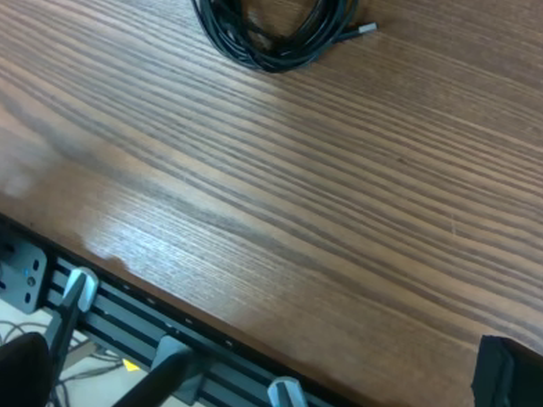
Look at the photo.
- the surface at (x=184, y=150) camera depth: 0.38 m.
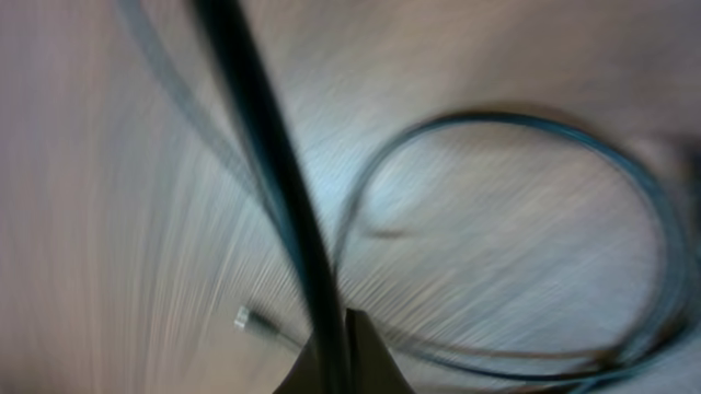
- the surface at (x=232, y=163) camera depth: 0.18 m.
